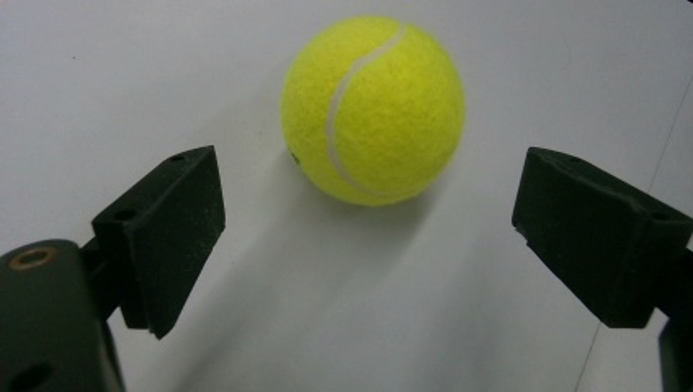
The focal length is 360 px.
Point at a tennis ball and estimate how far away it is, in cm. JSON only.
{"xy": [373, 102], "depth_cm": 10.1}
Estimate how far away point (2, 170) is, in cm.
13.4
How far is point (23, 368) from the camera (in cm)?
4.3
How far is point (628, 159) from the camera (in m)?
0.19
